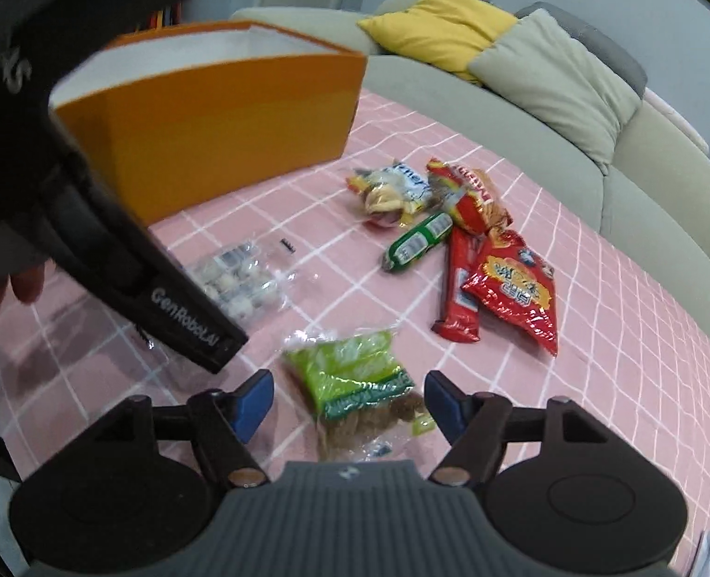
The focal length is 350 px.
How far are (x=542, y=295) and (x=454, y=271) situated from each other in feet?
0.25

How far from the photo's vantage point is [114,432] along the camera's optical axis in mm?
65

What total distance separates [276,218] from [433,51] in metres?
0.82

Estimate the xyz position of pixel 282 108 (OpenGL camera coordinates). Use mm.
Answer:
(-57, 144, -246)

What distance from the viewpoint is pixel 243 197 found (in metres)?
0.27

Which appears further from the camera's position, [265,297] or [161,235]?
[161,235]

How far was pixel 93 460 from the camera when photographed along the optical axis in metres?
0.05

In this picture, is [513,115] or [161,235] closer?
[161,235]

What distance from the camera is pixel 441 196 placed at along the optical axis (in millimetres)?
296

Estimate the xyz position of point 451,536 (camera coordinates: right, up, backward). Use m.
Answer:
(0.014, -0.037, -0.040)

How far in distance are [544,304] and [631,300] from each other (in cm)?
21.5

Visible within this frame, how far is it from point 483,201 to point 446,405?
21.4 centimetres

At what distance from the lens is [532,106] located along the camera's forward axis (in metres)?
0.70

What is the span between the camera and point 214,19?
1.70 meters

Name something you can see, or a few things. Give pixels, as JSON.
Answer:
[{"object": "clear pack", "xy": [244, 283]}]

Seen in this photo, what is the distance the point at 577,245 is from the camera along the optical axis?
0.37 meters

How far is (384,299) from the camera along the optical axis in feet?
0.77

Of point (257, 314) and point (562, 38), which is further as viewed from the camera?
point (562, 38)
